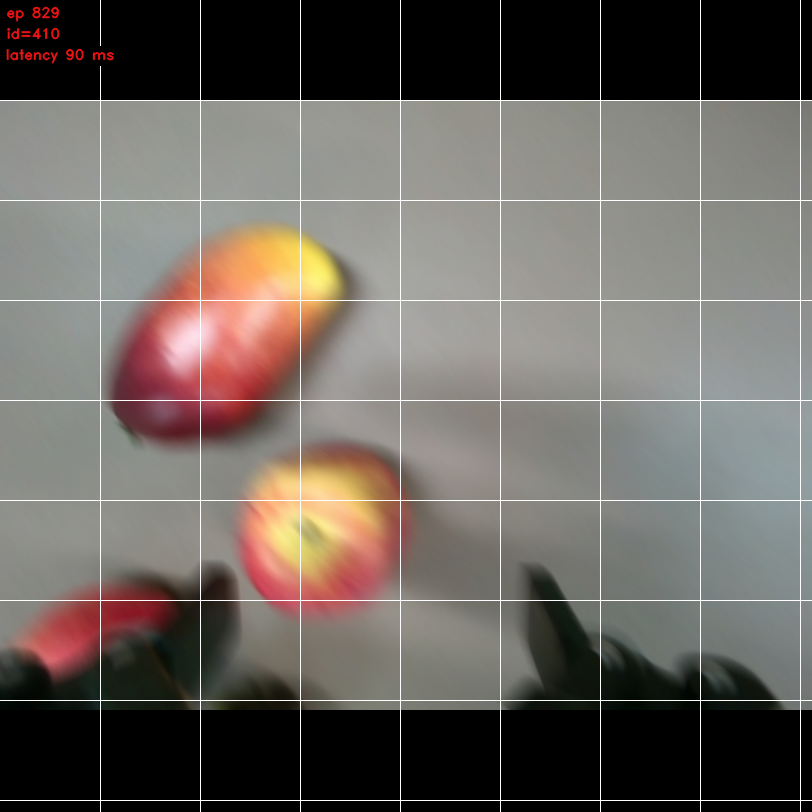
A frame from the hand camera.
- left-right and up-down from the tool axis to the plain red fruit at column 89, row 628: left: 13 cm; down: 4 cm
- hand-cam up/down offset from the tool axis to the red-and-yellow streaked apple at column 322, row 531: up: 1 cm
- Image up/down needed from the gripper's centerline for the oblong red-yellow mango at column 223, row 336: up
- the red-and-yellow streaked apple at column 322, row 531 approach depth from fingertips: 4 cm
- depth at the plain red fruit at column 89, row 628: 22 cm
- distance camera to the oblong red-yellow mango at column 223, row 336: 21 cm
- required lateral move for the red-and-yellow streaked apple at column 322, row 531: left
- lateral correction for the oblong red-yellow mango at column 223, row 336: left
